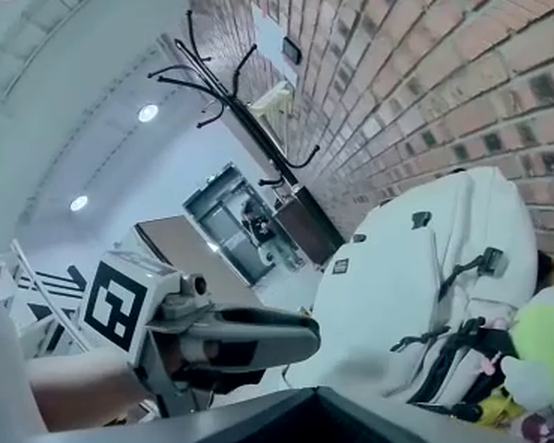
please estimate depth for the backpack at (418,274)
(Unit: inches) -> 9.2 in
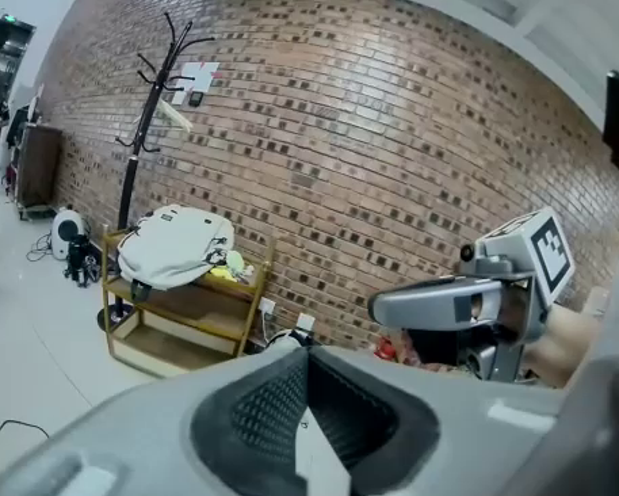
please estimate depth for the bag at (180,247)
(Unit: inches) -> 26.1 in
